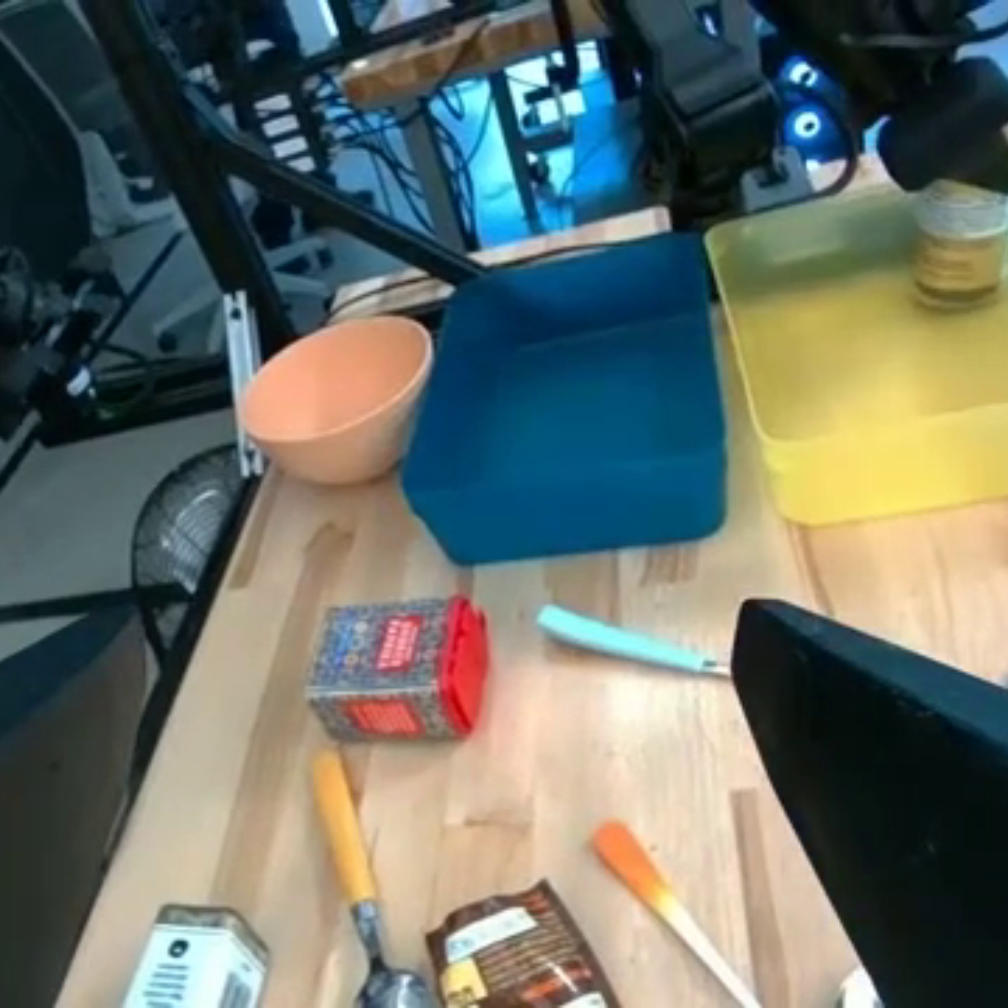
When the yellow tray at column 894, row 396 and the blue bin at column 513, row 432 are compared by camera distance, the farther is the blue bin.
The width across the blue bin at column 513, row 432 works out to 8.1 in.
